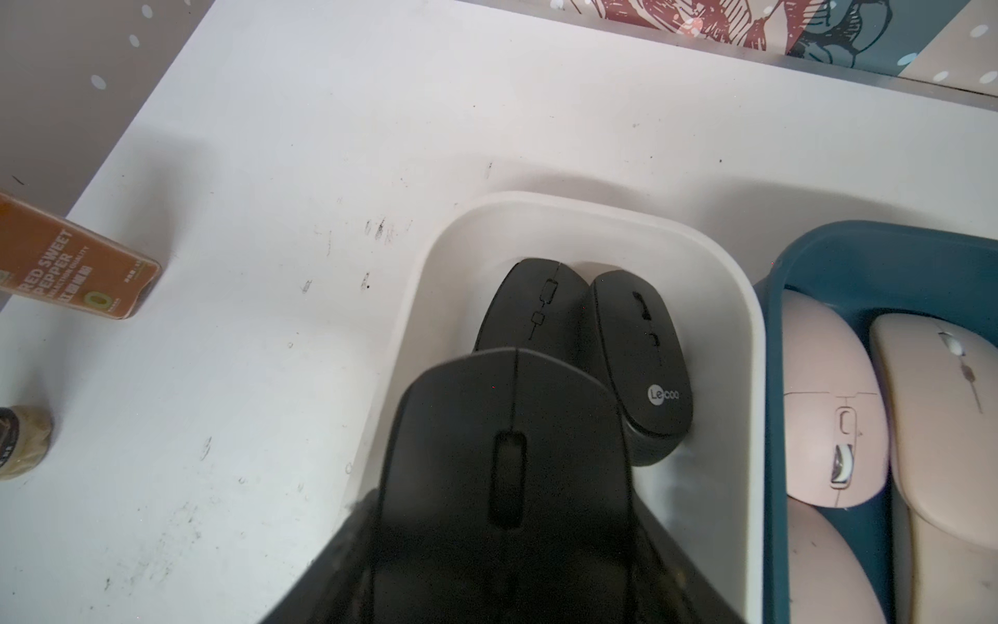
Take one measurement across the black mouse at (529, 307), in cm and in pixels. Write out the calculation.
Physical size ~ 5.0 cm
Endpoints: (491, 302), (578, 314)
Size in the image = sqrt((578 - 491)**2 + (314 - 302)**2) = 88 px
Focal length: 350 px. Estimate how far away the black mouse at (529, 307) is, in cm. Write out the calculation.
Distance from the camera = focal length * physical size / size in the image = 350 * 5.0 / 88 = 19.9 cm
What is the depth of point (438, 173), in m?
0.263
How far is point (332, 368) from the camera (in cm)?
22.4
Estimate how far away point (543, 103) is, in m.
0.278
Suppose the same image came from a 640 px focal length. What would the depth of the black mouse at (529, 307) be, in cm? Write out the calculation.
Distance from the camera = focal length * physical size / size in the image = 640 * 5.0 / 88 = 36.4 cm
